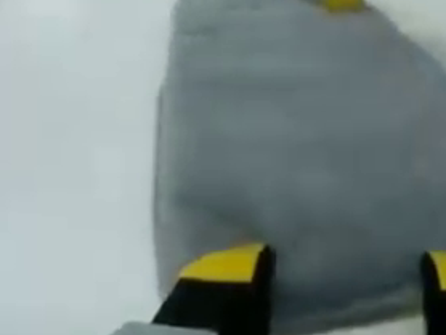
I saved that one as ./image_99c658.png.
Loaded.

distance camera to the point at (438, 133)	145 millimeters
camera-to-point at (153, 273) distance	142 millimeters
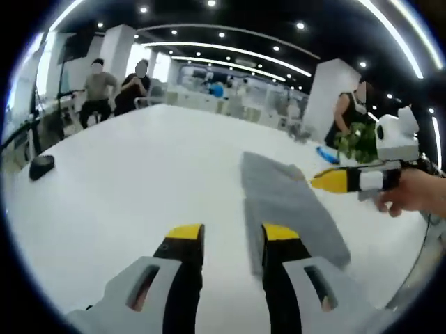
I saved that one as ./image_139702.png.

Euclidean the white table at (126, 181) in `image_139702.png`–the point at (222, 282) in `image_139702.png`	238 millimeters
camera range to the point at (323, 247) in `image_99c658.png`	123 millimeters
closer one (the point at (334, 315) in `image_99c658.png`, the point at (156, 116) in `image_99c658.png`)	The point at (334, 315) in `image_99c658.png`
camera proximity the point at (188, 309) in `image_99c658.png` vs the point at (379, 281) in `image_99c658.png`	The point at (188, 309) in `image_99c658.png`
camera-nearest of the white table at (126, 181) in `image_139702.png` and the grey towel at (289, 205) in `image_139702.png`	The white table
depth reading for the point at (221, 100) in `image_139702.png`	2452 millimeters
